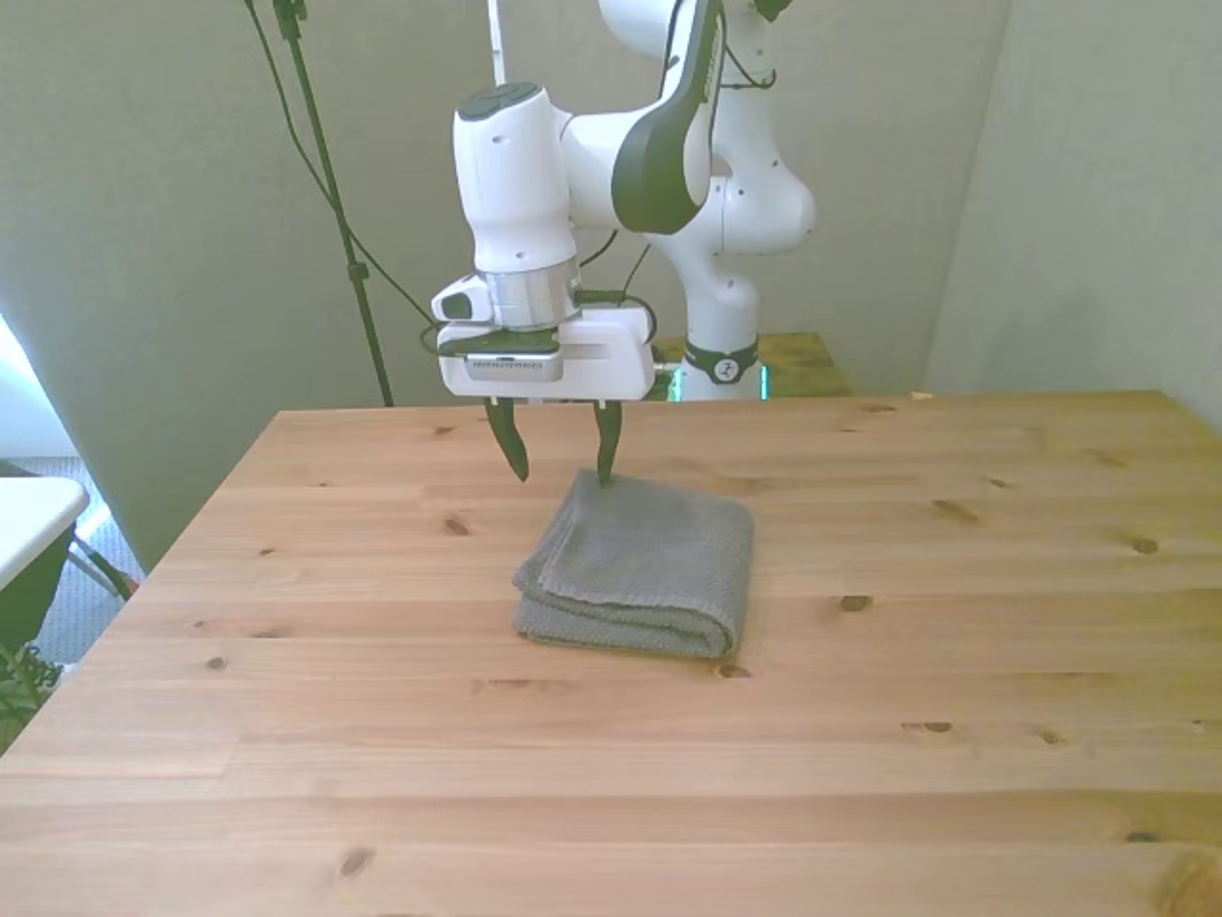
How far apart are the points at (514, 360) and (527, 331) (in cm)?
4.1
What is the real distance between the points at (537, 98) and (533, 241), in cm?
10.3
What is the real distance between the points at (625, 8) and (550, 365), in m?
0.35
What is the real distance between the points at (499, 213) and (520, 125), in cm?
6.5
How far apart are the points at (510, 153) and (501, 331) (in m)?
0.16
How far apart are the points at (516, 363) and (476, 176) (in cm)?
16.8
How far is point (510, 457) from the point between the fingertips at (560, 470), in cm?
5.1
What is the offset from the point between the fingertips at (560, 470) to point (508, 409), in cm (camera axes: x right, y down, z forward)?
-4.7, -5.9, -3.1
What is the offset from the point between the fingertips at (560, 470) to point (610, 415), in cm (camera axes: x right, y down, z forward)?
5.0, -5.2, -5.3
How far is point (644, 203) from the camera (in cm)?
60.4
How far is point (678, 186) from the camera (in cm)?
60.0
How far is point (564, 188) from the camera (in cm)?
60.0
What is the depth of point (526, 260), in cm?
60.1
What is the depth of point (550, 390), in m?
0.68
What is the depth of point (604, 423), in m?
0.69
